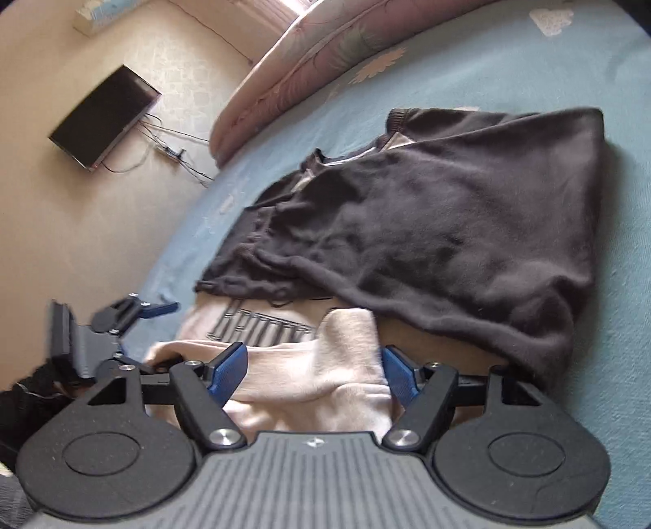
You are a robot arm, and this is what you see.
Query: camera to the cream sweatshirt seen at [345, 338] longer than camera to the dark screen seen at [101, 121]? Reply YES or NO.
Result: NO
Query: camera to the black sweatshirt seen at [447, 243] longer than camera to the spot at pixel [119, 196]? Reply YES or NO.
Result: NO
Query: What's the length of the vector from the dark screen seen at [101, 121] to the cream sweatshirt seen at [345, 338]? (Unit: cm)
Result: about 209.2 centimetres
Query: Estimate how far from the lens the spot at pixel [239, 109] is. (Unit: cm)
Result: about 109.8 centimetres
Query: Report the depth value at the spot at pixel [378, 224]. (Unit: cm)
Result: about 20.8 centimetres
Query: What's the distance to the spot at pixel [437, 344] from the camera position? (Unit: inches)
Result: about 5.4 inches
